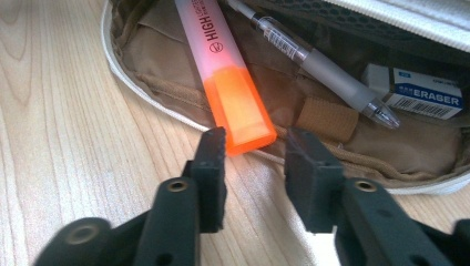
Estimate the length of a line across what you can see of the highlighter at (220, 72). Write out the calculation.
True span ~ 2.5 cm
Edge pixels: (201, 81), (244, 63)
Span in the image = sqrt((244 - 201)**2 + (81 - 63)**2) = 47 px
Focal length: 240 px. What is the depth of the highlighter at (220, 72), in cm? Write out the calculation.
Distance = focal length * true span / span in the image = 240 * 2.5 / 47 = 12.8 cm
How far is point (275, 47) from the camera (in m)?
0.144
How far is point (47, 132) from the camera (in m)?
0.137
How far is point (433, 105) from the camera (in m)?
0.115
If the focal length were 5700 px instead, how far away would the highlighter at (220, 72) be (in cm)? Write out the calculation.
Distance = focal length * true span / span in the image = 5700 * 2.5 / 47 = 303.2 cm
